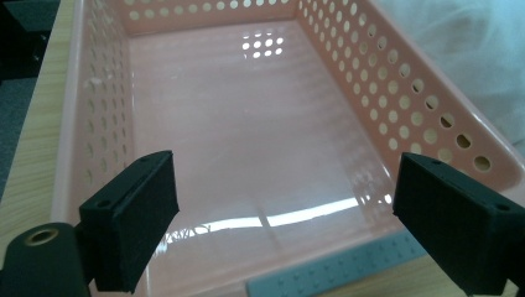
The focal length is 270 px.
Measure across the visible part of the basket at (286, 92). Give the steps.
Real size ~ 21.7 cm
Opposite edges: (60, 148), (511, 148)
Apparent size = 511 - 60 = 451 px
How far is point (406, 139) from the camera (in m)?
0.192
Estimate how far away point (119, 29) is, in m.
0.255
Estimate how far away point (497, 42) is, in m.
0.198
